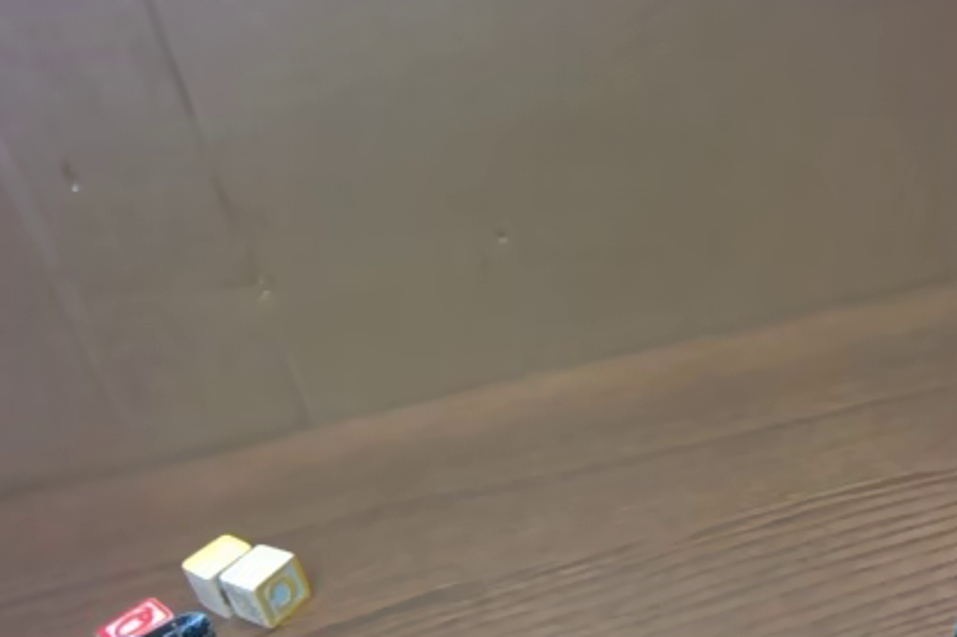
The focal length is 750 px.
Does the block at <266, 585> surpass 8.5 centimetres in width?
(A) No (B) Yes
A
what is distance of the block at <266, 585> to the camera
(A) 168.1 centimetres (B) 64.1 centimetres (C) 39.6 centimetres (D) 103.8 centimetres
C
